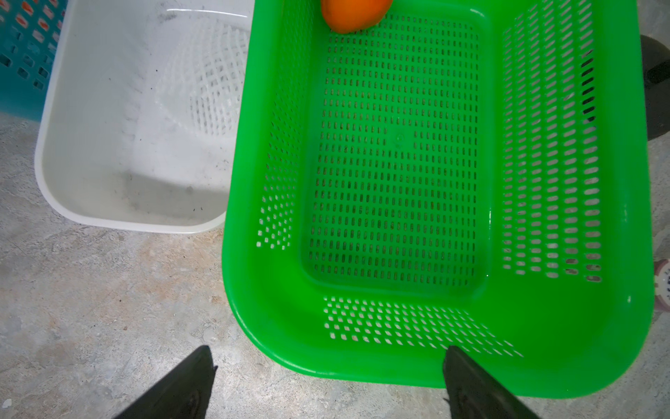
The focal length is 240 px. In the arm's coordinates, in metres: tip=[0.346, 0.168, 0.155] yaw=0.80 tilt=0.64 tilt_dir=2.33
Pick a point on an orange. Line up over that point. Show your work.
Orange: at (347, 15)
Spot straight below the gripper: (323, 315)
Error right in the picture ≈ 0.022 m
Error up in the picture ≈ 0.254 m
Picture right, in the arm's axes = (cos(yaw), sin(yaw)) = (cos(0.80), sin(0.80)) = (0.697, 0.717)
Picture up, in the arm's axes = (-sin(yaw), cos(yaw)) = (-0.717, 0.697)
Move = error right × picture right + error up × picture up = 0.022 × (0.697, 0.717) + 0.254 × (-0.717, 0.697) = (-0.167, 0.193) m
Target = tip + move = (0.346, 0.168) + (-0.167, 0.193) = (0.179, 0.361) m
Length of the move = √((-0.167)² + 0.193²) = 0.255 m
Lined up before moving (within 0.02 m)? 0.255 ≥ 0.02, so no
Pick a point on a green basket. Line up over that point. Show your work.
Green basket: at (440, 214)
Spot straight below the gripper: (323, 315)
Error right in the picture ≈ 0.121 m
Error up in the picture ≈ 0.083 m
Picture right, in the arm's axes = (cos(yaw), sin(yaw)) = (cos(0.80), sin(0.80)) = (0.697, 0.717)
Picture up, in the arm's axes = (-sin(yaw), cos(yaw)) = (-0.717, 0.697)
Move = error right × picture right + error up × picture up = 0.121 × (0.697, 0.717) + 0.083 × (-0.717, 0.697) = (0.025, 0.145) m
Target = tip + move = (0.346, 0.168) + (0.025, 0.145) = (0.371, 0.313) m
Length of the move = √(0.025² + 0.145²) = 0.147 m
Lined up before moving (within 0.02 m)? 0.147 ≥ 0.02, so no
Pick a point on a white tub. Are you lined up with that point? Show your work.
White tub: at (136, 150)
Spot straight below the gripper: (323, 315)
Error right in the picture ≈ -0.195 m
Error up in the picture ≈ 0.144 m
Picture right, in the arm's axes = (cos(yaw), sin(yaw)) = (cos(0.80), sin(0.80)) = (0.697, 0.717)
Picture up, in the arm's axes = (-sin(yaw), cos(yaw)) = (-0.717, 0.697)
Move = error right × picture right + error up × picture up = -0.195 × (0.697, 0.717) + 0.144 × (-0.717, 0.697) = (-0.239, -0.039) m
Target = tip + move = (0.346, 0.168) + (-0.239, -0.039) = (0.107, 0.129) m
Length of the move = √((-0.239)² + (-0.039)²) = 0.242 m
Lined up (within 0.02 m)? 0.242 ≥ 0.02, so no
